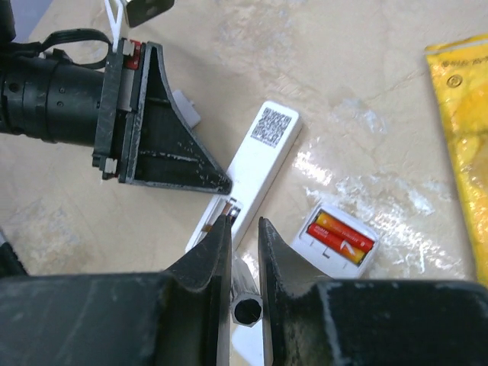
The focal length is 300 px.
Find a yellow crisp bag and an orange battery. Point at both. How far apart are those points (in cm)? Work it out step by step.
Yellow crisp bag: at (458, 64), depth ≈ 21.3 cm
Orange battery: at (351, 253), depth ≈ 21.5 cm
Difference across the image ≈ 15.6 cm
Depth difference = 21.5 - 21.3 = 0.2 cm
Distance = sqrt(difference across the image^2 + depth difference^2) = sqrt(15.6^2 + 0.2^2) = 15.6 cm
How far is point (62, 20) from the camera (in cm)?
41.7
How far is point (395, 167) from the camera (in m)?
0.228
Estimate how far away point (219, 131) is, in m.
0.290
